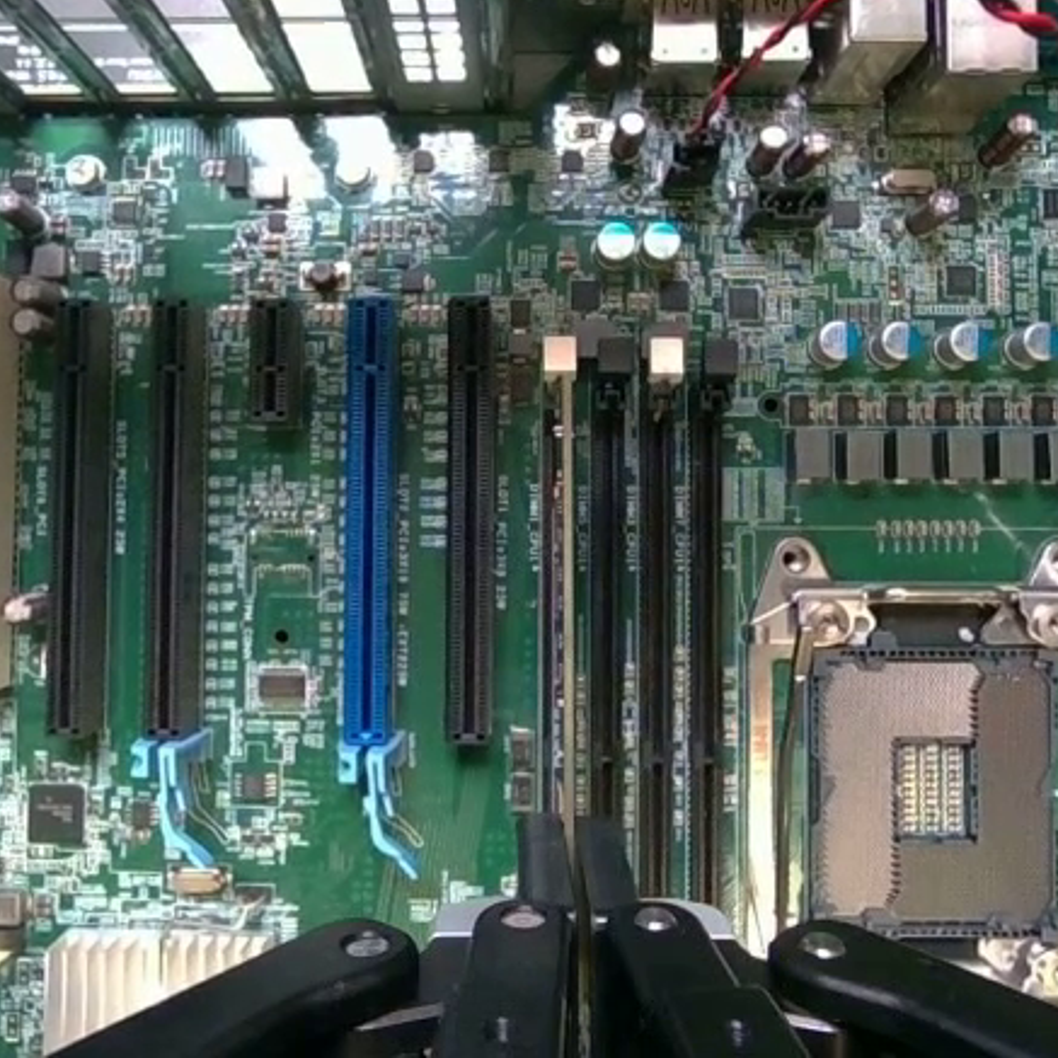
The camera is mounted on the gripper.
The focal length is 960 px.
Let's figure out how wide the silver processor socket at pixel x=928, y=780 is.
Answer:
Looks like 0.048 m.
